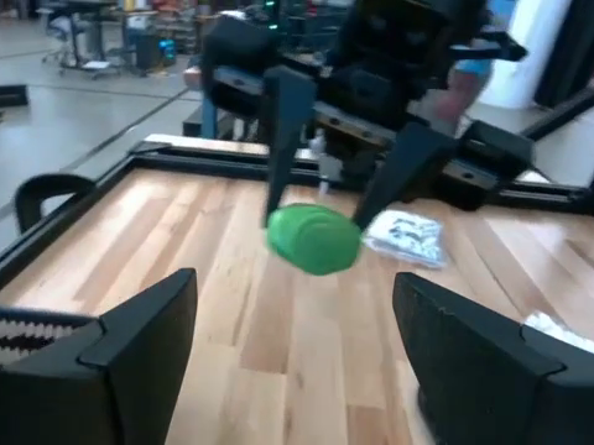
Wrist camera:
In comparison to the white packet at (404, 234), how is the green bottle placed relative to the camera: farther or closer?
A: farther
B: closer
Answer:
B
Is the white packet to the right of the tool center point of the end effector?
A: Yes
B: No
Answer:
A
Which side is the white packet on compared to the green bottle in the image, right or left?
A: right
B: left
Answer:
A
